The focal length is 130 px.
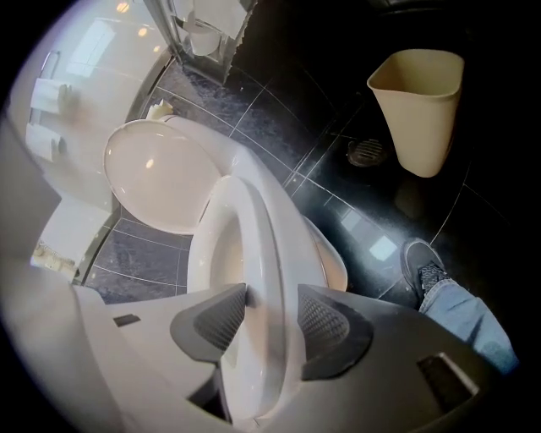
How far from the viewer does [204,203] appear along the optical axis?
0.379 m

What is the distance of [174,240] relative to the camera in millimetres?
659

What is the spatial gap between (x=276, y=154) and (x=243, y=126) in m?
0.225

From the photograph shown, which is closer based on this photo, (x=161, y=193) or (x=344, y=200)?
(x=161, y=193)

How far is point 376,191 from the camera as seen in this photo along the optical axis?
375 mm

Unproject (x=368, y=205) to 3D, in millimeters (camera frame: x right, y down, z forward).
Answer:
(348, -55, 388)

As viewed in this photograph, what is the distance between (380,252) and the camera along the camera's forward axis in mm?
321

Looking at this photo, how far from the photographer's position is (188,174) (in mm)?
327

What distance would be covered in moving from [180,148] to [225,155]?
0.134m

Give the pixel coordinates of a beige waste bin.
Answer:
(418, 105)

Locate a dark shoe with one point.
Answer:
(426, 273)

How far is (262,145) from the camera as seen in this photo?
22.95 inches

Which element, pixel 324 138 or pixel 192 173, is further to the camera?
pixel 324 138

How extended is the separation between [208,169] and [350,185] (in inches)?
20.41

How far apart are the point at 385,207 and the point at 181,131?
657mm

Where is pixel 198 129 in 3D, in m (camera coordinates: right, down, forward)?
(-0.229, -0.284, 0.318)

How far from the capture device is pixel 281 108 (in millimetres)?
496

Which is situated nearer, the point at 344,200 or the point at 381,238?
the point at 381,238

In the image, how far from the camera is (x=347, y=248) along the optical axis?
41.1 cm
